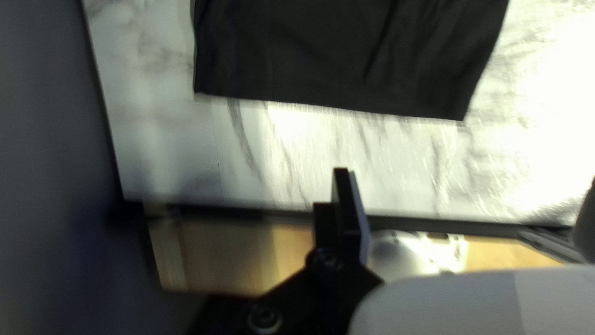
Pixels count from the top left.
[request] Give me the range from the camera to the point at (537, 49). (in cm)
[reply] roughly 43.5 cm
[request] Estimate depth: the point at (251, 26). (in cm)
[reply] roughly 48.1 cm
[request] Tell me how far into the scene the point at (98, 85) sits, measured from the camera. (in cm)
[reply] roughly 55.4 cm
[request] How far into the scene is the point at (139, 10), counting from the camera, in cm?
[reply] roughly 50.3 cm
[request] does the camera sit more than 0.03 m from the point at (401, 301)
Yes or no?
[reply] yes
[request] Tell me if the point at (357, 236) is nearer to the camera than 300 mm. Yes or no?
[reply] yes
